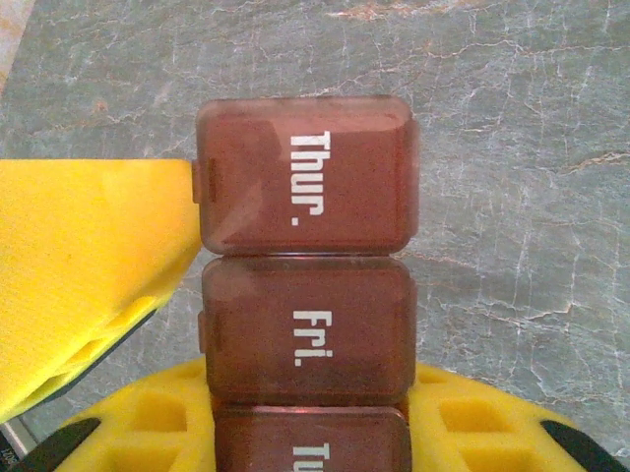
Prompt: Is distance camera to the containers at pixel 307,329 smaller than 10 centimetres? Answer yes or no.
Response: yes

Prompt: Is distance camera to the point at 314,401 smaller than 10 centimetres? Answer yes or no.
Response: yes

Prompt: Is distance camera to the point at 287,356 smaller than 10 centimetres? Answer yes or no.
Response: yes

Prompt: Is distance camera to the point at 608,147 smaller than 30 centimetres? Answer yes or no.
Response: yes

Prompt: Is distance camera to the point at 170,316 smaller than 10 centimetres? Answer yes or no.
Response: no

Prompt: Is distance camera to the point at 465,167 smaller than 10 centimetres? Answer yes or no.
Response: no

